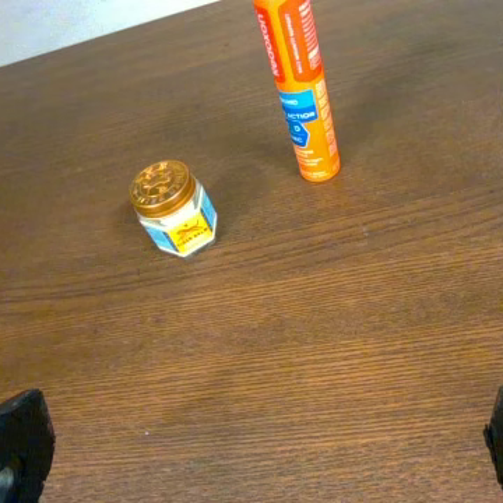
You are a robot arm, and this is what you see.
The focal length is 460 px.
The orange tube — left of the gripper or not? no
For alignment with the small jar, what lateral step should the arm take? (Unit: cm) 6.1 cm left
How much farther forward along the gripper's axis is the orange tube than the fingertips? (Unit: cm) 19.8 cm
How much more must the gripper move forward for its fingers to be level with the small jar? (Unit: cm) 17.8 cm
